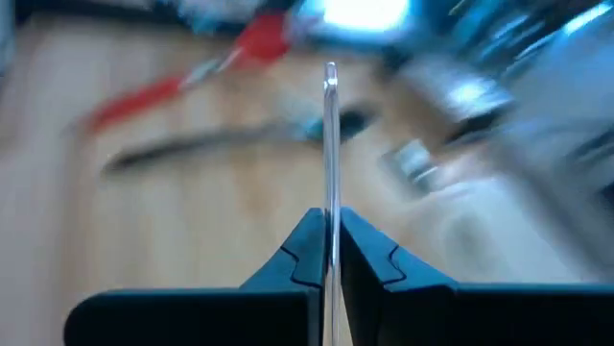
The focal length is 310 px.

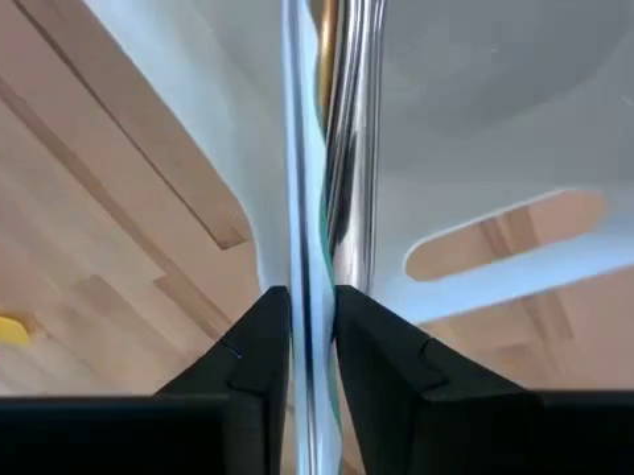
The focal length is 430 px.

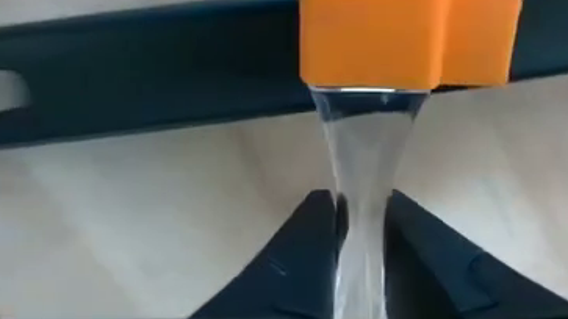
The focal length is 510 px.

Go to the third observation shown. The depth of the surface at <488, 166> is 10.9 cm.
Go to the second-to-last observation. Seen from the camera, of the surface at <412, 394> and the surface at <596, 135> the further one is the surface at <596, 135>.
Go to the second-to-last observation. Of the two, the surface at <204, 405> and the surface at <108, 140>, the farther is the surface at <108, 140>.
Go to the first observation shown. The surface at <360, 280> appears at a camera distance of 7.3 cm.
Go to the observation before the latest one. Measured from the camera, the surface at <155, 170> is 20.5 cm away.
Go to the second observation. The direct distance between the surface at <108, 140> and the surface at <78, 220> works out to 6.1 cm.
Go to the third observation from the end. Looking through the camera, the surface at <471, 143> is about 57.1 cm away.
